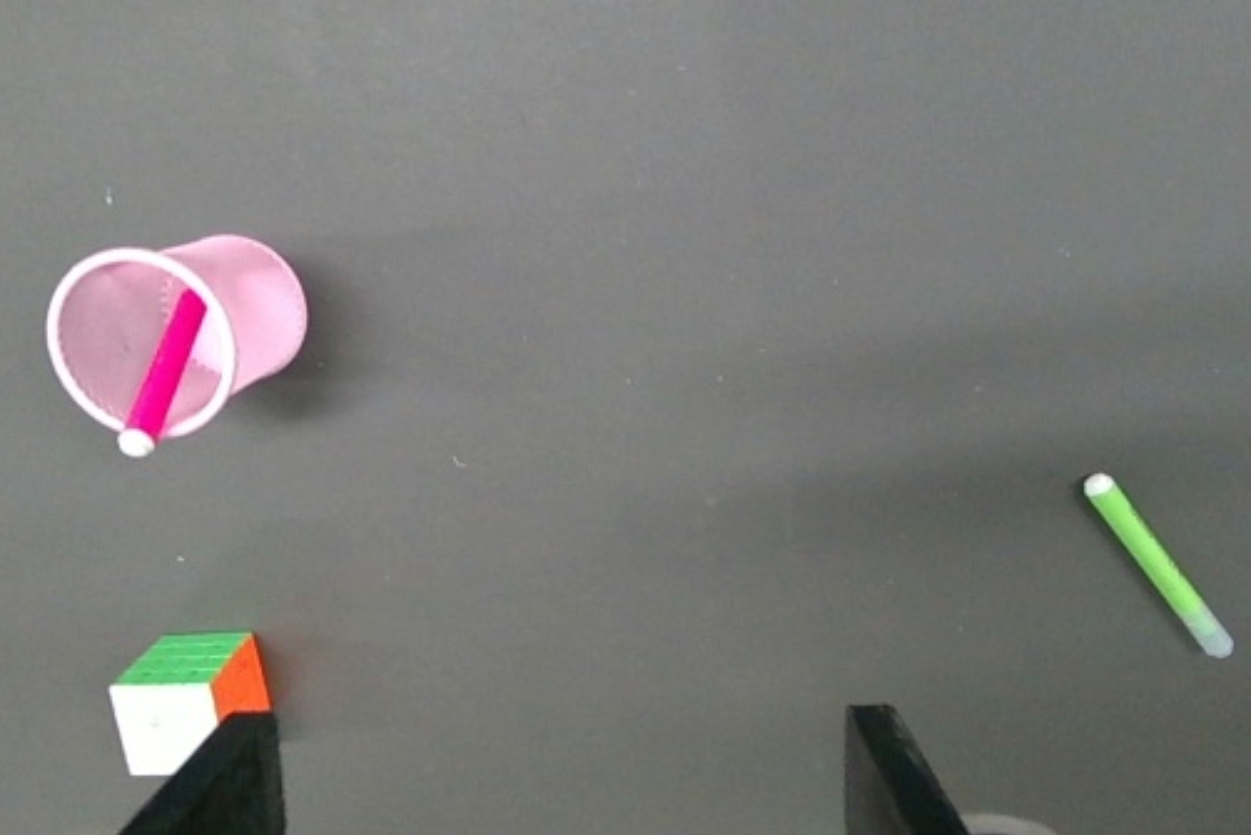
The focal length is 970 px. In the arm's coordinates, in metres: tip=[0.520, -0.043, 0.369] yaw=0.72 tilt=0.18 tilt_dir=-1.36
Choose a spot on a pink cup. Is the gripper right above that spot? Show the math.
Pink cup: pixel (113, 302)
Spot straight below the gripper: (668, 354)
Offset right in the image ≈ -0.278 m
Offset up in the image ≈ 0.040 m
Image right, in the arm's axes = (cos(yaw), sin(yaw)) = (cos(0.72), sin(0.72)) = (0.752, 0.659)
Image up, in the arm's axes = (-sin(yaw), cos(yaw)) = (-0.659, 0.752)
Move = offset right * image right + offset up * image up = -0.278 * (0.752, 0.659) + 0.040 * (-0.659, 0.752) = (-0.235, -0.153) m
New position = tip + move = (0.520, -0.043) + (-0.235, -0.153) = (0.285, -0.196) m
Distance to move = sqrt((-0.235)^2 + (-0.153)^2) = 0.280 m
Lined up (within 0.02 m)? 0.280 >= 0.02, so no
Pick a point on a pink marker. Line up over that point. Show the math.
Pink marker: pixel (148, 419)
Spot straight below the gripper: (668, 354)
Offset right in the image ≈ -0.235 m
Offset up in the image ≈ -0.008 m
Image right, in the arm's axes = (cos(yaw), sin(yaw)) = (cos(0.72), sin(0.72)) = (0.752, 0.659)
Image up, in the arm's axes = (-sin(yaw), cos(yaw)) = (-0.659, 0.752)
Move = offset right * image right + offset up * image up = -0.235 * (0.752, 0.659) + (-0.008) * (-0.659, 0.752) = (-0.171, -0.161) m
New position = tip + move = (0.520, -0.043) + (-0.171, -0.161) = (0.349, -0.204) m
Distance to move = sqrt((-0.171)^2 + (-0.161)^2) = 0.235 m
Lined up already (within 0.02 m)? 0.235 >= 0.02, so no
